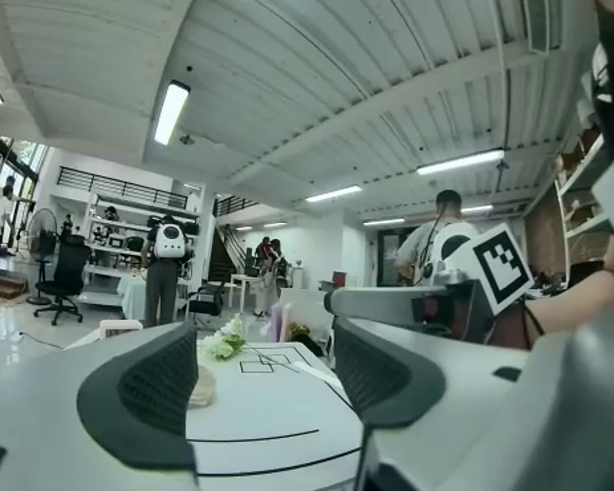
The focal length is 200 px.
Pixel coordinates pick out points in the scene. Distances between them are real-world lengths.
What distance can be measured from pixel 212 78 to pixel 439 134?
9.711 feet

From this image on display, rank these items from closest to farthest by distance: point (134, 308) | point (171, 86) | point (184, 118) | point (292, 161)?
point (171, 86) < point (134, 308) < point (184, 118) < point (292, 161)

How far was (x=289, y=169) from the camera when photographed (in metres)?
3.603

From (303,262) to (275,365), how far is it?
4.159 meters

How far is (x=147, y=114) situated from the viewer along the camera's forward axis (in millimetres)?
1683

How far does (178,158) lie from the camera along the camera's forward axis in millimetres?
3038

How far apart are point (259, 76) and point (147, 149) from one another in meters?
2.545

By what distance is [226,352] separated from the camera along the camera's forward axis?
0.548m

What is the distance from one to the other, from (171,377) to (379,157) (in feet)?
11.928

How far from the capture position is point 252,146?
114.08 inches

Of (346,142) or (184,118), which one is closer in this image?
(184,118)

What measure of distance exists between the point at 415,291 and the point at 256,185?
452.3cm

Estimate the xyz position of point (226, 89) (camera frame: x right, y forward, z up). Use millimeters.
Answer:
(-828, 1696, 1716)

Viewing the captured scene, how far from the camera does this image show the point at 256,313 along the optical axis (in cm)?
377.4

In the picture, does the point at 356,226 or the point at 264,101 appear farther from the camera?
the point at 356,226

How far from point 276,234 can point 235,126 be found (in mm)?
3023

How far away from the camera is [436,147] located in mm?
2695

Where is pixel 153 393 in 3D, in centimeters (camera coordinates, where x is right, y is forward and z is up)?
(-4.9, 4.7, -5.2)

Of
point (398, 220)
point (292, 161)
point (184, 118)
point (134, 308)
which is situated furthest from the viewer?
point (398, 220)

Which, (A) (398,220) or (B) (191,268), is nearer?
(B) (191,268)

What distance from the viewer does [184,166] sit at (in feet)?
11.040

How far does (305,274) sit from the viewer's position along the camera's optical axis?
183.93 inches

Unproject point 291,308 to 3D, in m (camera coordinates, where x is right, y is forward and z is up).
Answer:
(-0.129, 1.707, -0.550)
